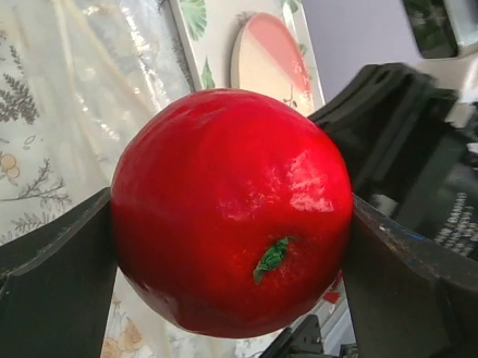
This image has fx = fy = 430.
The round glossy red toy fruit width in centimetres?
6.7 cm.
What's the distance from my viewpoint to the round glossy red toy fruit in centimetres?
10.3 cm.
